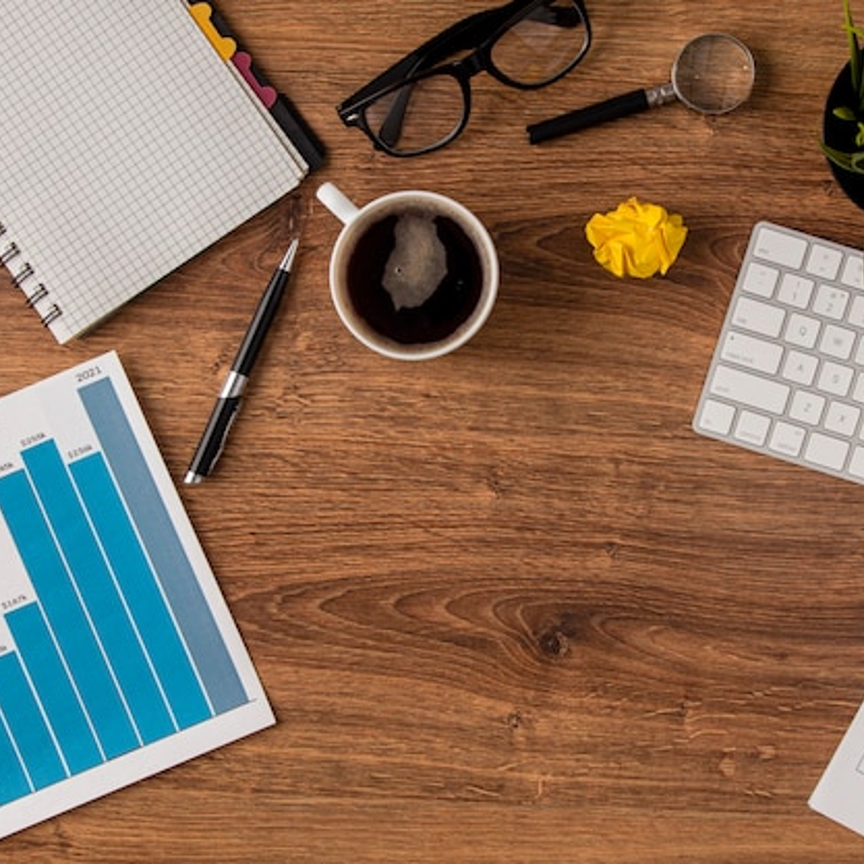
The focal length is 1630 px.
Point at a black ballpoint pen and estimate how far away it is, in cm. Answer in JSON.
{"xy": [241, 373], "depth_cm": 84.0}
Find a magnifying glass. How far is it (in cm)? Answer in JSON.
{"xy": [688, 83], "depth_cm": 84.6}
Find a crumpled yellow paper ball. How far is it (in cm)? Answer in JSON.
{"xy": [637, 239], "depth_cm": 81.4}
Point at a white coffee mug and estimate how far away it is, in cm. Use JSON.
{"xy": [411, 272], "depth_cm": 82.0}
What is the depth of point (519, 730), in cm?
85.8
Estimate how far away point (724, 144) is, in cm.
84.6
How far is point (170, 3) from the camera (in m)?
0.839
